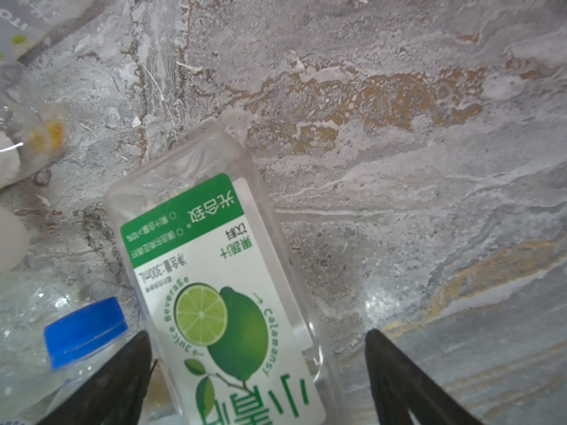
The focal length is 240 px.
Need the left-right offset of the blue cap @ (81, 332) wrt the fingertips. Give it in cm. Looks like 7.1 cm to the left.
